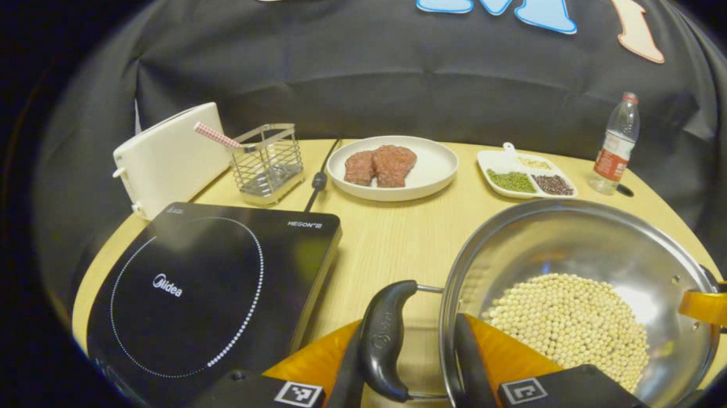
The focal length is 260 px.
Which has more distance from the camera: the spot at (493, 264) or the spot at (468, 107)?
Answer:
the spot at (468, 107)
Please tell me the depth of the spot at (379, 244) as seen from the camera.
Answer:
0.285 m
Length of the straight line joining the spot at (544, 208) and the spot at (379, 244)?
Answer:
0.183 m
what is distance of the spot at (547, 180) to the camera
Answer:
0.334 m
